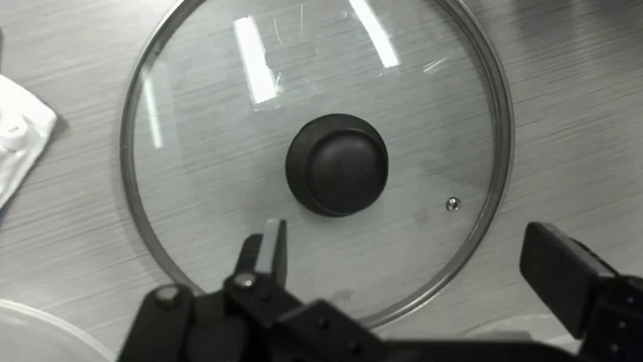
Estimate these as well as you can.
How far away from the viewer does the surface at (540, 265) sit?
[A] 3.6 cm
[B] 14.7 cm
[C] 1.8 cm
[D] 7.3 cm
B
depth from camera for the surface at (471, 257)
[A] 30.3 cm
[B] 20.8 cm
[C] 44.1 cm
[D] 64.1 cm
A
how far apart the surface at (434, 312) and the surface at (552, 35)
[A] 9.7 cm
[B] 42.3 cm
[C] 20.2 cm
C
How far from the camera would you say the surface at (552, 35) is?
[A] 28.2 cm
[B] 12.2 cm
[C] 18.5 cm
A
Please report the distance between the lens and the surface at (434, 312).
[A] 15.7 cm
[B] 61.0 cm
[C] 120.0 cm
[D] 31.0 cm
D
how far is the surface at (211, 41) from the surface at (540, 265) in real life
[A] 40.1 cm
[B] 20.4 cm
B
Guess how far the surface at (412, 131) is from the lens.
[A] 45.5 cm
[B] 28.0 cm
B
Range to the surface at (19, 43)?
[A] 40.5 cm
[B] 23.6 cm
B
